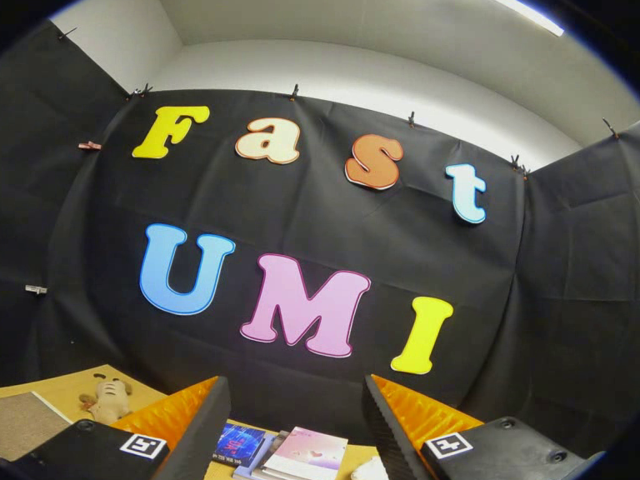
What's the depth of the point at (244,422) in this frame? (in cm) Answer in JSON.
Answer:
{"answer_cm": 70.5}
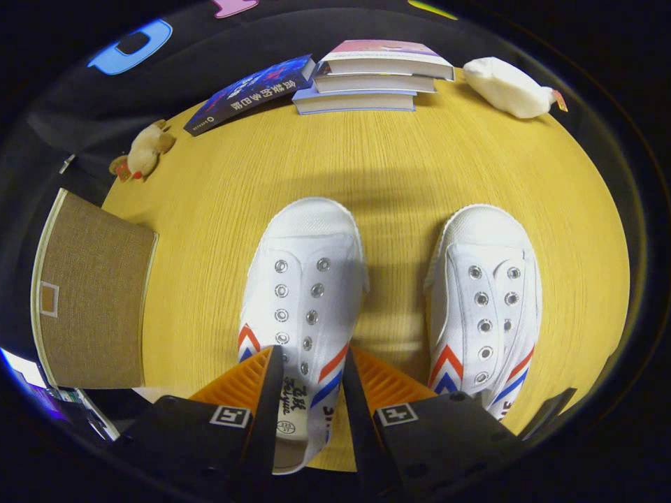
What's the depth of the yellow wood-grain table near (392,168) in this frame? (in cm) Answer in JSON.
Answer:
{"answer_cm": 21.1}
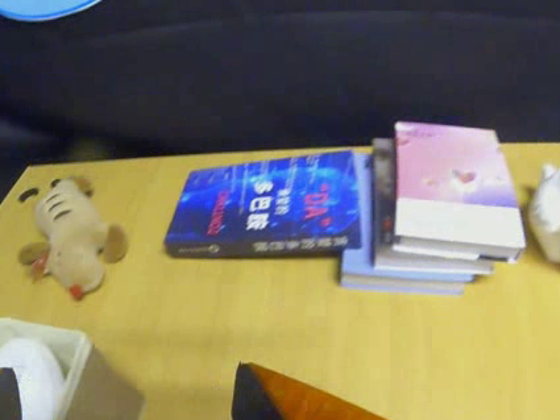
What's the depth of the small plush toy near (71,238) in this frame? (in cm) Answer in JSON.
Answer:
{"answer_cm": 57.3}
